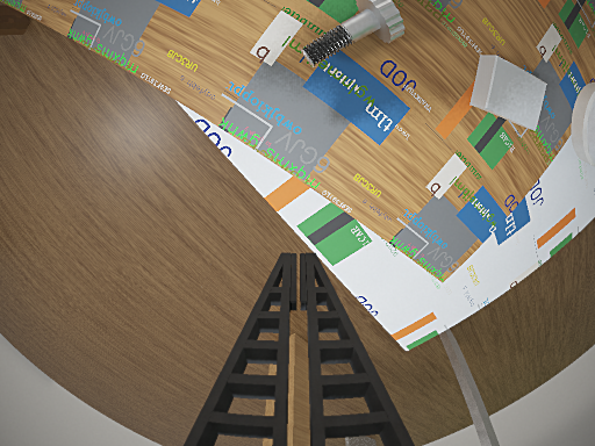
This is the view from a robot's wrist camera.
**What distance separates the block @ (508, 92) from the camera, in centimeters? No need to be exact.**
Approximately 16 centimetres

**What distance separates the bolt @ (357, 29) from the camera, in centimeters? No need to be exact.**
Approximately 14 centimetres

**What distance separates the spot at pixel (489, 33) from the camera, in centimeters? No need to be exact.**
Approximately 16 centimetres

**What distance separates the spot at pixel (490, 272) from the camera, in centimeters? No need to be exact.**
Approximately 27 centimetres

